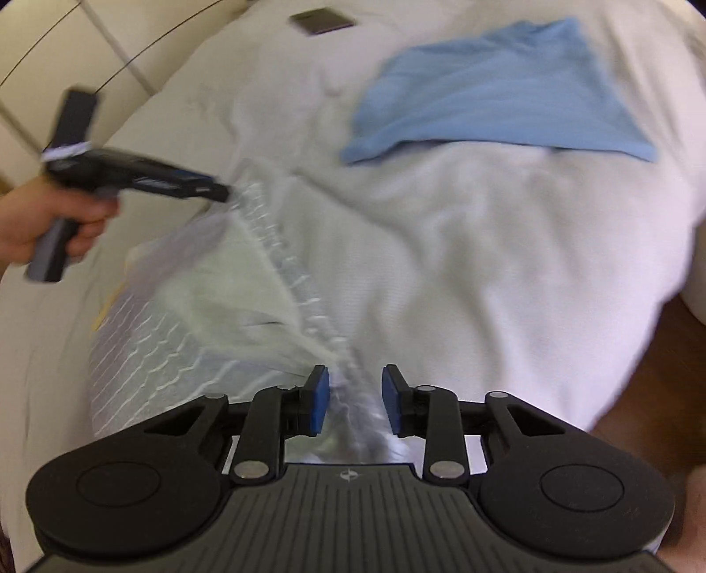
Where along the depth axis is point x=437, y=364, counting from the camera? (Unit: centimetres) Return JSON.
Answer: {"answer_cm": 18.8}
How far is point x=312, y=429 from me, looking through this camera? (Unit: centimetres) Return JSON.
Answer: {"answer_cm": 9.5}
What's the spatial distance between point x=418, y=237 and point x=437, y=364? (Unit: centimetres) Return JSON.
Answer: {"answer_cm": 10.1}
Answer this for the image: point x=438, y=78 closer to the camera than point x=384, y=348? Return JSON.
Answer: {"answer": false}
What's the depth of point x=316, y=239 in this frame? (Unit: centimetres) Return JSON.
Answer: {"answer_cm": 27.6}
